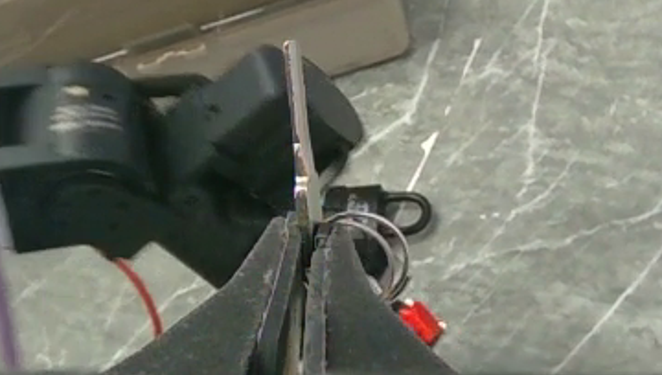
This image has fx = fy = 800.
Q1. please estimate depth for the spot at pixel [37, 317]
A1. around 0.742 metres

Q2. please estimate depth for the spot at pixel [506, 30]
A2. around 0.740 metres

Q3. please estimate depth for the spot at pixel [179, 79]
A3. around 0.403 metres

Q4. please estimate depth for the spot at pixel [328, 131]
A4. around 0.366 metres

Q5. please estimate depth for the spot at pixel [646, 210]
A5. around 0.597 metres

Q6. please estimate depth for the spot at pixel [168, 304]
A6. around 0.700 metres

